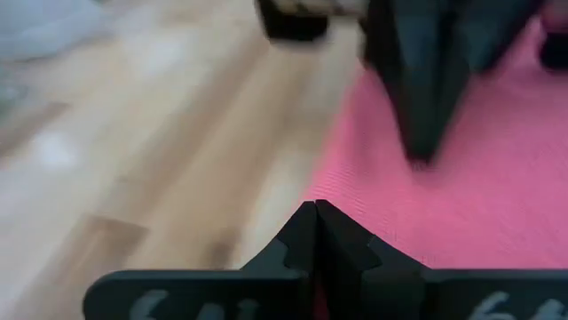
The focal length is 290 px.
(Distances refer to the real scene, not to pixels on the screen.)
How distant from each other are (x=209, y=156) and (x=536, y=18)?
0.166 m

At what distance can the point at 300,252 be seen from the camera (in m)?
0.065

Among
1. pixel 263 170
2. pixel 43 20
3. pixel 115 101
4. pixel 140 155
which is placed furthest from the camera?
pixel 43 20

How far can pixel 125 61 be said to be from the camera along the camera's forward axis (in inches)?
11.57

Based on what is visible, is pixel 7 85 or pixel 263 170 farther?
pixel 7 85

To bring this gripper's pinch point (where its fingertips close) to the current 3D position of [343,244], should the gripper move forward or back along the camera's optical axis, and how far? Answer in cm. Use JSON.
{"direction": "back", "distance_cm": 3.9}

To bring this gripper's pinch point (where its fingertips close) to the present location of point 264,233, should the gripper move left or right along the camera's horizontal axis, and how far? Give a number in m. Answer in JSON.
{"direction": "left", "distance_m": 0.020}

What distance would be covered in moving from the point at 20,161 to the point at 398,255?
0.245 meters

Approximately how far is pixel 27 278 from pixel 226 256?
0.305 feet

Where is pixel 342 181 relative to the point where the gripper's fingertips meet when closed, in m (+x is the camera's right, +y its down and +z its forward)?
(0.015, -0.010, 0.023)

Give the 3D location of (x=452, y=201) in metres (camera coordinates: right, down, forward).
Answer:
(0.069, 0.016, 0.119)

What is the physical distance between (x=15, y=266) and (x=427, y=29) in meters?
0.214

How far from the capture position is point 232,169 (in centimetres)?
16.1

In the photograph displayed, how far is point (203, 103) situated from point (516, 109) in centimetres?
19.4

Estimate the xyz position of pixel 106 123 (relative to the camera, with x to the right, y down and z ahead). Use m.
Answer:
(-0.136, -0.030, 0.214)

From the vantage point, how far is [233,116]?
19.7 cm

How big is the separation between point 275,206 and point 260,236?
17 millimetres

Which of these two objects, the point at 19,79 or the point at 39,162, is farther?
the point at 19,79

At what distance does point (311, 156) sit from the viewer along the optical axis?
159 mm

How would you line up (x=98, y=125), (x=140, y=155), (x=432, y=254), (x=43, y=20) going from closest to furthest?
1. (x=432, y=254)
2. (x=140, y=155)
3. (x=98, y=125)
4. (x=43, y=20)

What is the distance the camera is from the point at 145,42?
32.7 cm

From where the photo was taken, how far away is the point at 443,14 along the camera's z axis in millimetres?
118

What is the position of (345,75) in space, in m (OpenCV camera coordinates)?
(0.044, -0.066, 0.217)

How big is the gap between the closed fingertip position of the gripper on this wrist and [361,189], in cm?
3.1

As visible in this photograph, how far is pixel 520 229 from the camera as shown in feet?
0.359

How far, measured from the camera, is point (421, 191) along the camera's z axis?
0.124 m

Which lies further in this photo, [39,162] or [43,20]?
[43,20]
